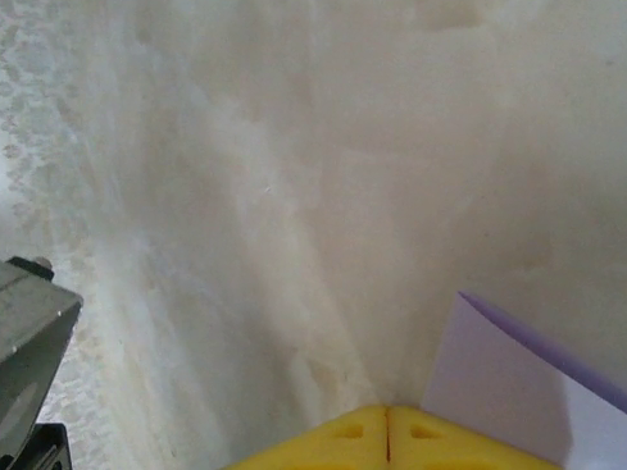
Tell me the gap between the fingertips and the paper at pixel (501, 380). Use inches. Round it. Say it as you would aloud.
One inch

